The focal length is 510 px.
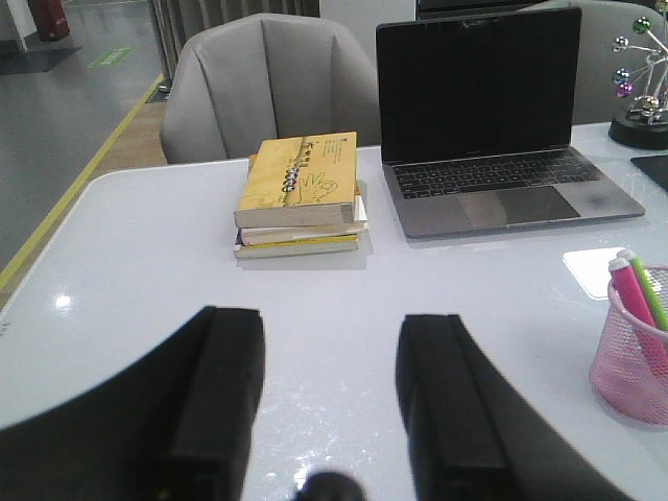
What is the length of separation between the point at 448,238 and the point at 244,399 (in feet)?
1.887

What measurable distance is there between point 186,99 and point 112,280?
52.2cm

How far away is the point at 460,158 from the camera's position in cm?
80.8

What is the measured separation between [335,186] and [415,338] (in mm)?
538

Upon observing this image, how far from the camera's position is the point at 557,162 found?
770 mm

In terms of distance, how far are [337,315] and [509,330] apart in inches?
6.78

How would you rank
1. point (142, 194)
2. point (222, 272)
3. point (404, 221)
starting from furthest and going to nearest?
point (142, 194) > point (404, 221) > point (222, 272)

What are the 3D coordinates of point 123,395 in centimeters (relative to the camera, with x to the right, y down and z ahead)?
(-3.2, 2.5, 7.7)

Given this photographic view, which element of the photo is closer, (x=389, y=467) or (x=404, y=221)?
(x=389, y=467)

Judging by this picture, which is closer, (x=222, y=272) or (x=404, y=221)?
(x=222, y=272)

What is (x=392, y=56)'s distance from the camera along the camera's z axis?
74.5 centimetres

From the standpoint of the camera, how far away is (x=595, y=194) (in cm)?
68.6

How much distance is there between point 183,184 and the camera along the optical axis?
0.822m

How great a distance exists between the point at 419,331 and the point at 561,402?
1.280ft

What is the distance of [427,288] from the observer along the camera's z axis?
1.853ft

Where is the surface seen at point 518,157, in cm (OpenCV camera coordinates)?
(28.2, -10.8, 79.2)

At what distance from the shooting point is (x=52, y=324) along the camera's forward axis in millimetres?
562

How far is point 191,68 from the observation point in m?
1.052

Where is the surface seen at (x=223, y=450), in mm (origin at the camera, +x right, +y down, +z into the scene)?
(-16, 32, 73)

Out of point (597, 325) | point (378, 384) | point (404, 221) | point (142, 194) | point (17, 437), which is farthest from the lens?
point (142, 194)

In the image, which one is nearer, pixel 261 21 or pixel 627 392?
pixel 627 392

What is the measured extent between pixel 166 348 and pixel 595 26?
45.34 inches

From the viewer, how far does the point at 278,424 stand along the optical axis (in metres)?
0.433
